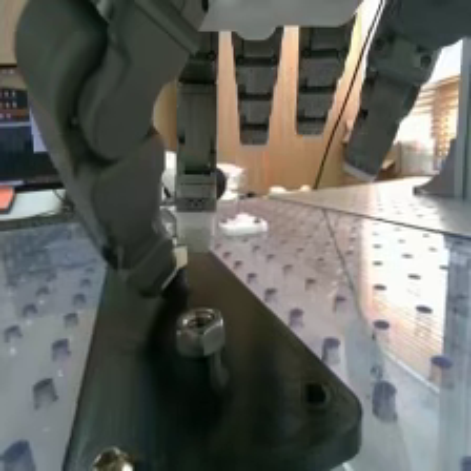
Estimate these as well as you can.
Q: How wide should I open the fingers to get around the silver hexagonal metal nut, in centimetres?
A: 1.2 cm.
